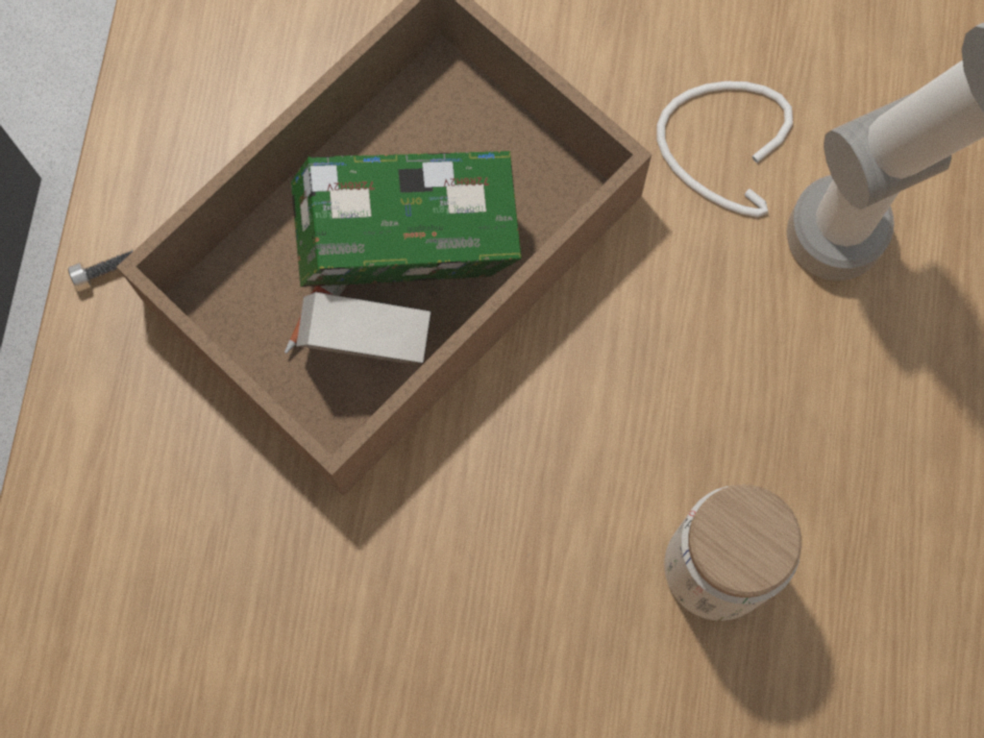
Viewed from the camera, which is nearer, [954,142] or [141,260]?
[954,142]

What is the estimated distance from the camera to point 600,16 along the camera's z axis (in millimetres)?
1116

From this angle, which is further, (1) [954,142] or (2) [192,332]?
(2) [192,332]

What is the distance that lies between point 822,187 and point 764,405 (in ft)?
0.511

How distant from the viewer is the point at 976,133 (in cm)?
78.5

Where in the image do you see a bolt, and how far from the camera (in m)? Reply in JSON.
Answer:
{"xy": [94, 271], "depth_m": 1.053}

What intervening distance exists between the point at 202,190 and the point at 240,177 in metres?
0.029

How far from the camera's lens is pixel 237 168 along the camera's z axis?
100.5cm

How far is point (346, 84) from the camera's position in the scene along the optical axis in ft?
3.415

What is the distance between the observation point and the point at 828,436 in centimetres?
103.2

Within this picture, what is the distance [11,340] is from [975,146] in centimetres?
125.0

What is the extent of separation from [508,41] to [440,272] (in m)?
0.165

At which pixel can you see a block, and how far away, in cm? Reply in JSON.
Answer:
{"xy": [363, 328], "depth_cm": 98.3}

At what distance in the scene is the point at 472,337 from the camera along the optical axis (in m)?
0.982

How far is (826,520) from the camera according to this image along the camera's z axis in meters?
1.018

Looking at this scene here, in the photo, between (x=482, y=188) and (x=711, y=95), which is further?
(x=711, y=95)

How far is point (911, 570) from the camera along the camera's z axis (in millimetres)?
1008

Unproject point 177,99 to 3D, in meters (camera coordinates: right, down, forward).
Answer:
(-0.229, -0.196, 1.100)

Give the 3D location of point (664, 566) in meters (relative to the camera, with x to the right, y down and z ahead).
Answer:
(0.114, 0.131, 1.003)
